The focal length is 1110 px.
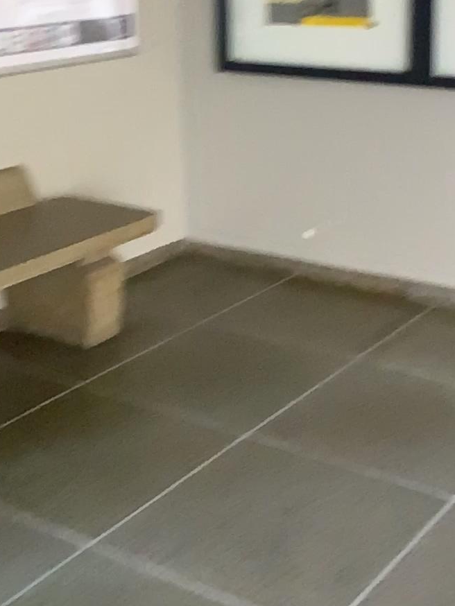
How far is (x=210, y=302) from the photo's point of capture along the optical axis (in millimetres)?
4472

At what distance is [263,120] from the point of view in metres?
4.76

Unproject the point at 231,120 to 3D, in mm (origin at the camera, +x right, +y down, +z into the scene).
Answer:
(18, -800, 4851)

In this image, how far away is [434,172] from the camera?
4.35 meters

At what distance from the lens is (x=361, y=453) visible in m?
3.24

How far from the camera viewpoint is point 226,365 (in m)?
3.88

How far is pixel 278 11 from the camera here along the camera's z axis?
4547 millimetres

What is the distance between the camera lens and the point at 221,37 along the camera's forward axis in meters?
4.72

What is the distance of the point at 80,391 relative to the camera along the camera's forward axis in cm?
371

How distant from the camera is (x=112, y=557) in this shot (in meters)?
2.80
